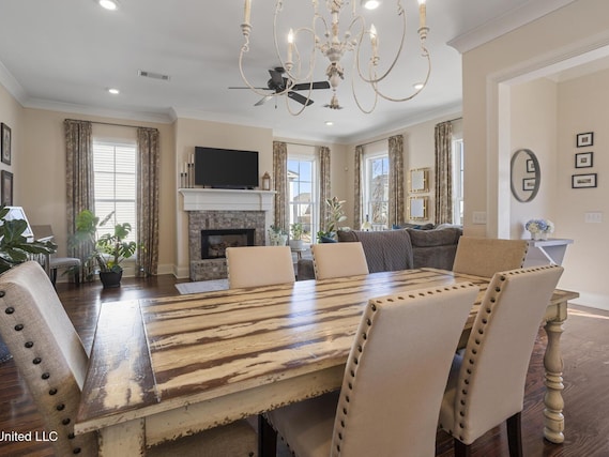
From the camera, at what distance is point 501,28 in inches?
117

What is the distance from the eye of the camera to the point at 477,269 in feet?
7.52

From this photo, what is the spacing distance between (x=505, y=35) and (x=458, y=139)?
8.31 ft

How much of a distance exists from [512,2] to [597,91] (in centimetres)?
199

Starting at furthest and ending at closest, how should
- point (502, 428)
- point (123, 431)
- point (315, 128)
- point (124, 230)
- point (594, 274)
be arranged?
point (315, 128) > point (124, 230) > point (594, 274) > point (502, 428) > point (123, 431)

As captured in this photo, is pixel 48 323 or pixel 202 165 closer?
pixel 48 323

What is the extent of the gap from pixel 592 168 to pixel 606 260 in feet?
3.41

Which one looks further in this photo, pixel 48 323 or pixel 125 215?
pixel 125 215

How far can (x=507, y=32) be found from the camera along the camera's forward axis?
2.95 metres

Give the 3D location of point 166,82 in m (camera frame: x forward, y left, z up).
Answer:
(4.50, 1.81, 1.91)

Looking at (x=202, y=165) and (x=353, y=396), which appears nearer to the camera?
(x=353, y=396)

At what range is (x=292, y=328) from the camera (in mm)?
1236

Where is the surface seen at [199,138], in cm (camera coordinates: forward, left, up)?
(587, 179, 154)

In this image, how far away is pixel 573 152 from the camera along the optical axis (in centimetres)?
401

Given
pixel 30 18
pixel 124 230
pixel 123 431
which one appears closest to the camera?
pixel 123 431

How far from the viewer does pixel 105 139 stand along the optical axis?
562 centimetres

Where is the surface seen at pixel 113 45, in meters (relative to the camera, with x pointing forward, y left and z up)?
(3.48, 1.93, 1.85)

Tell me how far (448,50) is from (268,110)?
2973 millimetres

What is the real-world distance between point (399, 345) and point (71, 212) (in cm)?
591

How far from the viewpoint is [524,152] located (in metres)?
3.85

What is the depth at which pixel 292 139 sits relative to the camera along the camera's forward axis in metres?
7.29

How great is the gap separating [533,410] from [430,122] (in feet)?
16.0

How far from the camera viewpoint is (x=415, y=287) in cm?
191
